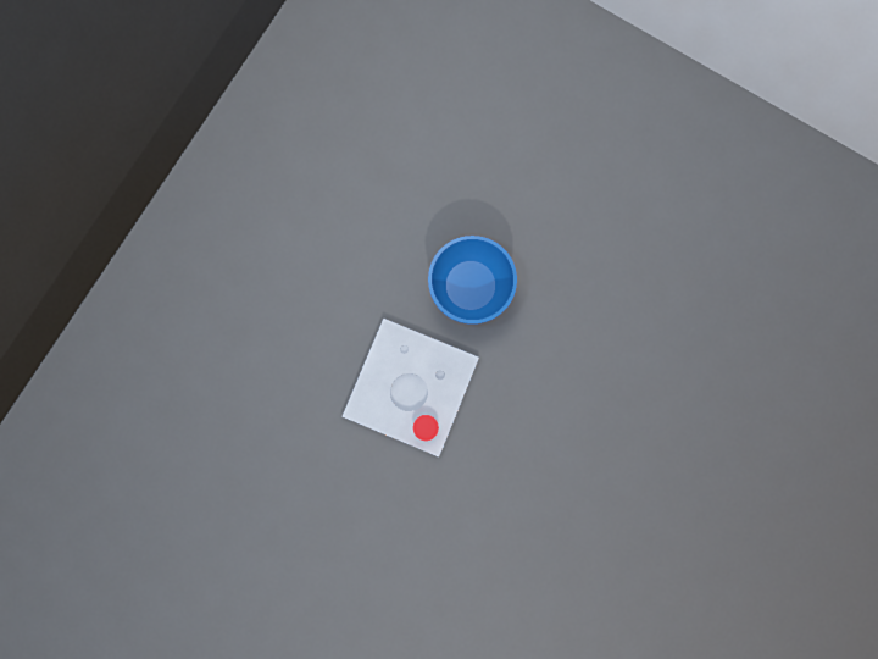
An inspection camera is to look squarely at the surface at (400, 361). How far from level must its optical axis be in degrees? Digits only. 90
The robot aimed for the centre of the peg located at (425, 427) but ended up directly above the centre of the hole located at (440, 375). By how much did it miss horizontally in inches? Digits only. 2.6
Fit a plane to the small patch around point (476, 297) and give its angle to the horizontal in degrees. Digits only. 0
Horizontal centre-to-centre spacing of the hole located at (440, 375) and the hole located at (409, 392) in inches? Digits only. 1.7
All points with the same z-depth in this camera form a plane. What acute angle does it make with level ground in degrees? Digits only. 6
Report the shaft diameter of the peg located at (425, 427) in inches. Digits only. 1.2
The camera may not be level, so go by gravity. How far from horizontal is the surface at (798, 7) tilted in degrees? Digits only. 90
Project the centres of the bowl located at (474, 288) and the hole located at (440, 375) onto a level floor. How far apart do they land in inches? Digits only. 4.6
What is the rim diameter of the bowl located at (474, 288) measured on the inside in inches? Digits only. 3.8
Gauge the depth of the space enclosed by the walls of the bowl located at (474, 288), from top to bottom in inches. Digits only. 1.6
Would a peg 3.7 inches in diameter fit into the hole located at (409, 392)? no
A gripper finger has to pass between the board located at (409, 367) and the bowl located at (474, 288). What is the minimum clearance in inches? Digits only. 1.4
